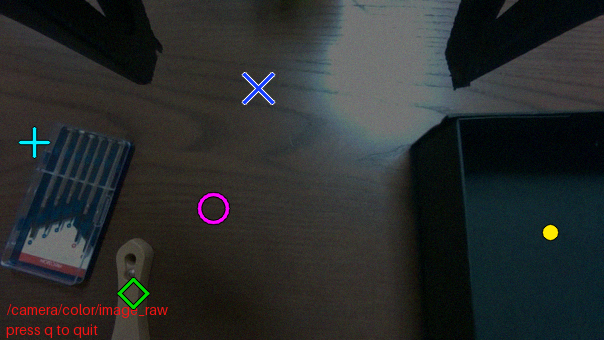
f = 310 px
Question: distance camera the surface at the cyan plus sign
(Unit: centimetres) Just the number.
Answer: 28.8

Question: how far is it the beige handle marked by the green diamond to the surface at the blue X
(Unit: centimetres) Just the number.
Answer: 20.9

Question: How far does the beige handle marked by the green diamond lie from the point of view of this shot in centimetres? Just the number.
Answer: 25.1

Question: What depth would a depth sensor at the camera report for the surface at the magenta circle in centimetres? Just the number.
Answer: 27.6

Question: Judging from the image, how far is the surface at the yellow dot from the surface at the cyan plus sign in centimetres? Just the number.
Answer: 47.9

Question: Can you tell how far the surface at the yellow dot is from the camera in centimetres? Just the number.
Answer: 26.5

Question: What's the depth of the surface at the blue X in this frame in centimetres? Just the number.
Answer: 29.3

